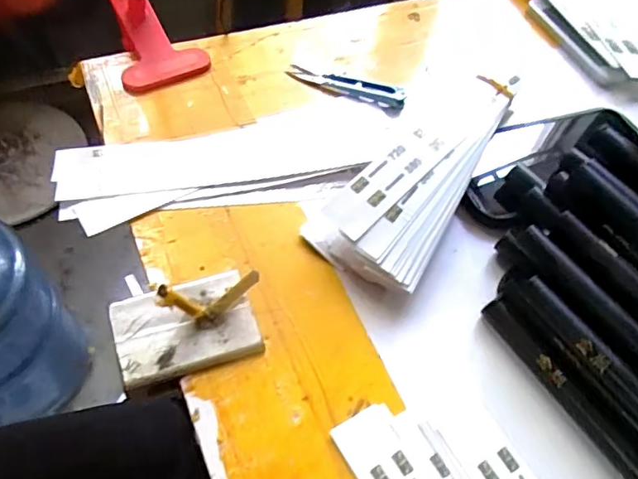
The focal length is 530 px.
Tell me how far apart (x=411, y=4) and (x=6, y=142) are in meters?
1.090

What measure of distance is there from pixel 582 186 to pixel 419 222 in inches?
3.96

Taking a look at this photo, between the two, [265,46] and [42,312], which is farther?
[42,312]

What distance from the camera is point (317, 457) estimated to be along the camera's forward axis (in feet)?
0.913

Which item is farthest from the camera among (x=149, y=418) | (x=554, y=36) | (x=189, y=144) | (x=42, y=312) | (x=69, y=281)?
(x=69, y=281)

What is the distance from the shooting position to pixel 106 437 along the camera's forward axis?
0.544m

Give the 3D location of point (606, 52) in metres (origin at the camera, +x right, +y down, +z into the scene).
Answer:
(0.255, -0.165, 0.483)

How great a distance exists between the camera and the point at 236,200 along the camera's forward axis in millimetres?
374

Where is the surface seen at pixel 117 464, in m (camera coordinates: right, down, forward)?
(-0.207, 0.230, 0.526)

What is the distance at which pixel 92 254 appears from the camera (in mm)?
1150

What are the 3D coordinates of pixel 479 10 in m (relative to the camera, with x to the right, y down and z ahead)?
(0.159, -0.227, 0.539)

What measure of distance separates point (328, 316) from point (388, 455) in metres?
0.088

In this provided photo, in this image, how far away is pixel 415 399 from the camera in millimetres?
302

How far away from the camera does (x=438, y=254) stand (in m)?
0.346

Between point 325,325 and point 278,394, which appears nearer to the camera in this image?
point 278,394

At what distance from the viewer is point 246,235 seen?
36.0cm

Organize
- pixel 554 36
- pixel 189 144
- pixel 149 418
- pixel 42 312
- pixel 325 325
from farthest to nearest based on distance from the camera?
pixel 42 312, pixel 149 418, pixel 554 36, pixel 189 144, pixel 325 325

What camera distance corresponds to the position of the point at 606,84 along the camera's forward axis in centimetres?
48.4

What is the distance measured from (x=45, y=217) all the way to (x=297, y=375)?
1.088 metres

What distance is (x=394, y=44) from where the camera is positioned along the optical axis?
0.511m

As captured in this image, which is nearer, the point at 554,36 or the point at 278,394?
the point at 278,394

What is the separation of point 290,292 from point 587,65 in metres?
0.355

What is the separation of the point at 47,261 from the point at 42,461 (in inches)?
30.37
